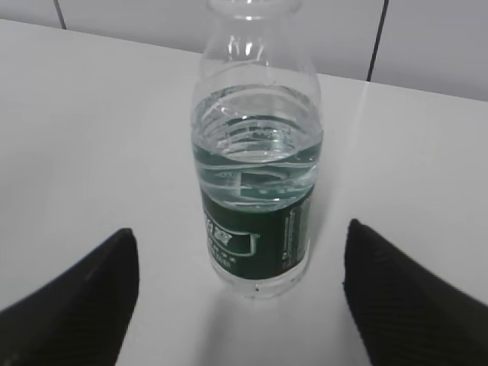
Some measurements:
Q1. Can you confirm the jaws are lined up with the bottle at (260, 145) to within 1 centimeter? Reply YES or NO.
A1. NO

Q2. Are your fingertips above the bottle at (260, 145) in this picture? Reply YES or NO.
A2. NO.

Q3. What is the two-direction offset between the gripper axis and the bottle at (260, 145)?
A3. 0.3 inches right and 0.8 inches up.

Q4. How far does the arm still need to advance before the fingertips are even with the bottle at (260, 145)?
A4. Approximately 1.6 inches.

